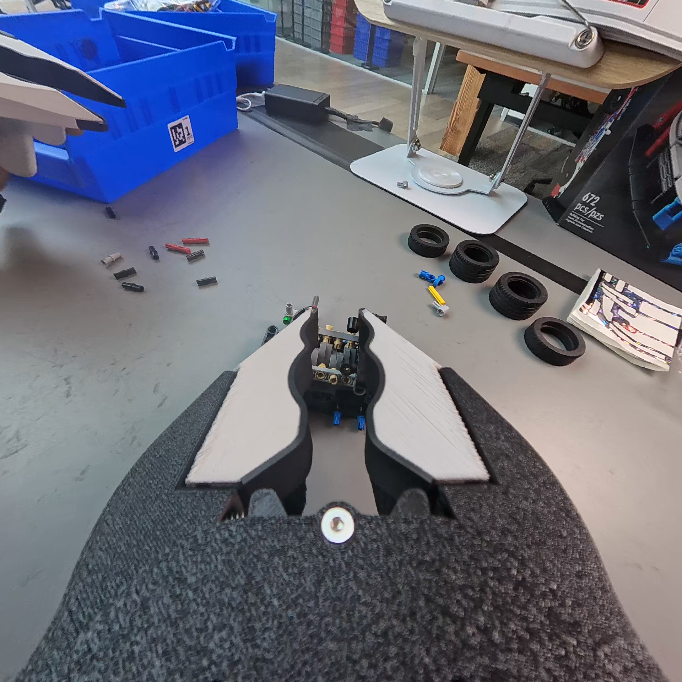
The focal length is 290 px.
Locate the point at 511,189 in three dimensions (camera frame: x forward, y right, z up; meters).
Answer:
(0.420, 0.251, 0.223)

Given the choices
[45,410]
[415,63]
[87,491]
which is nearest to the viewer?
[87,491]

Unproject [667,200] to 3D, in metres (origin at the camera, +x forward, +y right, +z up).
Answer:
(0.294, 0.336, 0.144)

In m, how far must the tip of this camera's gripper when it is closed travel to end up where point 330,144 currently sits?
0.433

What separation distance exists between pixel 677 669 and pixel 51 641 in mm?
248

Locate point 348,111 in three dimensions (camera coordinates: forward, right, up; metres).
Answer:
(2.631, 0.073, 2.112)

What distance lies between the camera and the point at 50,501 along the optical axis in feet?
0.490

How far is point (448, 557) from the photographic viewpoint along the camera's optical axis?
48mm

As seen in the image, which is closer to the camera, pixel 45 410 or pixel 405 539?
pixel 405 539

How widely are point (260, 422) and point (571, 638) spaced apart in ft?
0.222

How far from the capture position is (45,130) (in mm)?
219

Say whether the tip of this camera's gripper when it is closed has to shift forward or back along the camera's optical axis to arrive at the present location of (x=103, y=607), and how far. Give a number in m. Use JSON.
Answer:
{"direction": "back", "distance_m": 0.107}

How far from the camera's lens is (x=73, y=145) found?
0.817 feet

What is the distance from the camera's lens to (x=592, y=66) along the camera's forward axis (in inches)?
9.37

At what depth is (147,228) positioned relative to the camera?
11.38 inches

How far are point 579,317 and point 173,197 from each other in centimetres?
43.5

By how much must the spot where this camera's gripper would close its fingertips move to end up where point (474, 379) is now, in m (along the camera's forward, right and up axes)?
(0.069, 0.103, -0.044)

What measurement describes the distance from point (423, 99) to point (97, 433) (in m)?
4.165

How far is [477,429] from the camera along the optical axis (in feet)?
0.245

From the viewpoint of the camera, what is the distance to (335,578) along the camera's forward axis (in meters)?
0.045

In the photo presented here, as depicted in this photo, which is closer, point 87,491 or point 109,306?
point 87,491

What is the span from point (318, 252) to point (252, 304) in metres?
0.096

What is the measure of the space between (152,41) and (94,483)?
0.589 meters

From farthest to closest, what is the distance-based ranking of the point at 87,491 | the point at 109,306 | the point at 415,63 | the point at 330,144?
the point at 330,144 > the point at 415,63 > the point at 109,306 > the point at 87,491

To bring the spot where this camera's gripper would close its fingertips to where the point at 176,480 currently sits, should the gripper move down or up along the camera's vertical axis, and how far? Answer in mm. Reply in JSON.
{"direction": "down", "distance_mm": 45}

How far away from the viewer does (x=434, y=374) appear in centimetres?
9.3

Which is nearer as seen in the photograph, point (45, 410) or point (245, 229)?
point (45, 410)
